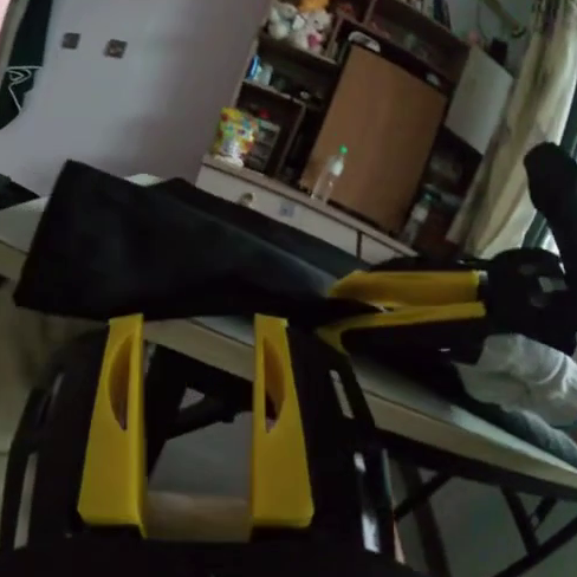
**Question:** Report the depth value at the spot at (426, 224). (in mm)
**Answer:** 1758

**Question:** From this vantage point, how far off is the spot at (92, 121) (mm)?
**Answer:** 1653

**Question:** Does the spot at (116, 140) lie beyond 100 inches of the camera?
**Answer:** no

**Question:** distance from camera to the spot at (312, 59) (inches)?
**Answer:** 61.1

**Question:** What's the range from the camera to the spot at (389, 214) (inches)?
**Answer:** 69.2

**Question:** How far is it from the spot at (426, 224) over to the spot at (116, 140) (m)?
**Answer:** 1.852

